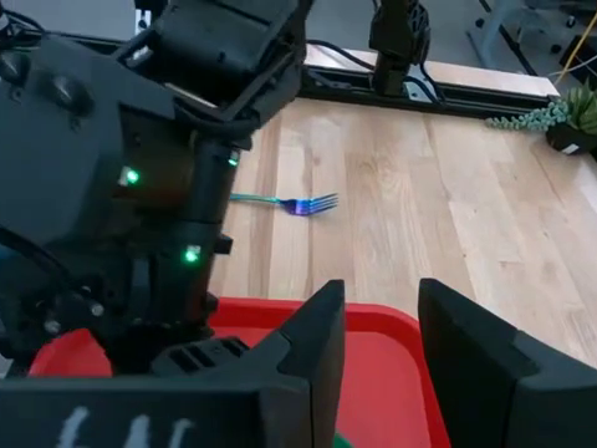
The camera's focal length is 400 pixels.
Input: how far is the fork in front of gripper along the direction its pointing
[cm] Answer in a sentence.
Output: Along the gripper's pointing direction, the fork lies ahead of the fingertips by 37.7 centimetres.
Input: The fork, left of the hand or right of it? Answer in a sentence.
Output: To line up with the fork, the gripper must shift left.
